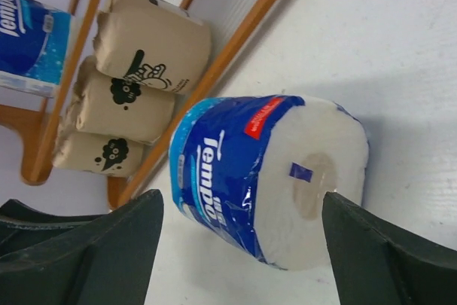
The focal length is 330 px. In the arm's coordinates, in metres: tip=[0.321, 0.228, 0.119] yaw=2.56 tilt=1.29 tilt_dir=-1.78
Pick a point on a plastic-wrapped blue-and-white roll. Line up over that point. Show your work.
Plastic-wrapped blue-and-white roll: pixel (6, 36)
Spot straight below the gripper: (379, 209)
Error right in the image: about -0.280 m
Error up in the image: about 0.189 m
Image right, in the arm's axes = (cos(yaw), sin(yaw)) = (cos(2.56), sin(2.56)) = (-0.836, 0.549)
Image up, in the arm's axes = (-sin(yaw), cos(yaw)) = (-0.549, -0.836)
Move = error right * image right + error up * image up = -0.280 * (-0.836, 0.549) + 0.189 * (-0.549, -0.836) = (0.130, -0.312) m
Target = tip + move = (0.321, 0.228) + (0.130, -0.312) = (0.451, -0.084) m
Length of the move = sqrt(0.130^2 + (-0.312)^2) = 0.338 m
Lined up before the move (within 0.02 m)? 0.338 >= 0.02, so no
